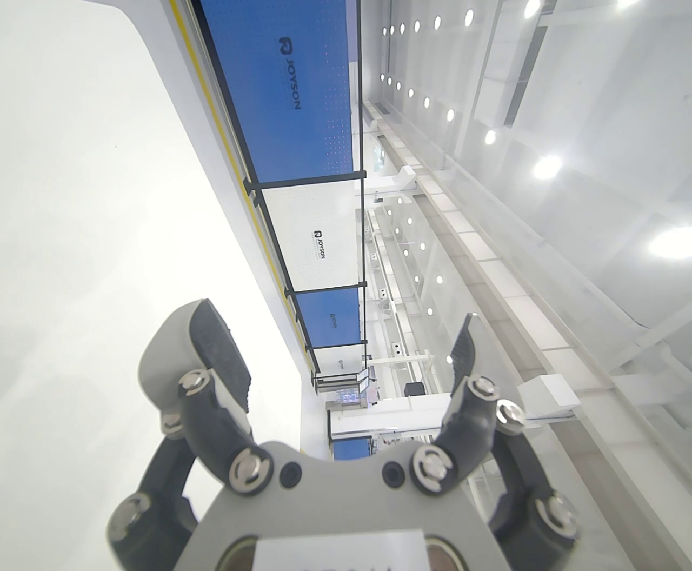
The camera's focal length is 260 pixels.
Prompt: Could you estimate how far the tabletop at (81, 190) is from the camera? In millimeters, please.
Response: 205 millimeters.

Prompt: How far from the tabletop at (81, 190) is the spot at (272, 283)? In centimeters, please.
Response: 255.0 centimeters.

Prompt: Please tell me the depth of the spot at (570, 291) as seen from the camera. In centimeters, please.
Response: 448.7 centimeters.

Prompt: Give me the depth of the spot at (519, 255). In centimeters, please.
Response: 524.9 centimeters.

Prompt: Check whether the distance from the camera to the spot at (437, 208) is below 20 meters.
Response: Yes.

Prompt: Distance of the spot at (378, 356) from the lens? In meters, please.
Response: 6.887 meters.

